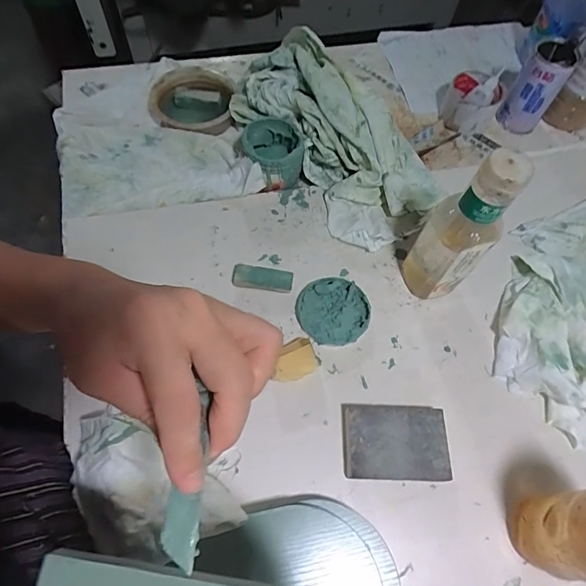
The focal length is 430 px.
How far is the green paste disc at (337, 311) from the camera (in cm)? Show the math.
Endpoints: (294, 311), (370, 311)
Real size ≈ 8.7 cm
Size in pixels = 370 - 294 = 76 px
Distance from the camera = focal length · real size / size in pixels = 430 · 8.7 / 76 = 49.2 cm
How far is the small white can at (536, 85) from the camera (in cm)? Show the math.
Endpoints: (566, 40), (507, 130)
Real size ≈ 15.9 cm
Size in pixels = √((566 - 507)² + (130 - 40)²) = 108 px
Distance from the camera = focal length · real size / size in pixels = 430 · 15.9 / 108 = 63.3 cm
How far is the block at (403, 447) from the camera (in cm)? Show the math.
Endpoints: (343, 442), (447, 442)
Real size ≈ 10.5 cm
Size in pixels = 447 - 343 = 104 px
Distance from the camera = focal length · real size / size in pixels = 430 · 10.5 / 104 = 43.4 cm
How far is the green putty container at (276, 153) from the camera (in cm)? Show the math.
Endpoints: (271, 117), (271, 190)
Real size ≈ 9.4 cm
Size in pixels = 190 - 117 = 73 px
Distance from the camera = focal length · real size / size in pixels = 430 · 9.4 / 73 = 55.4 cm
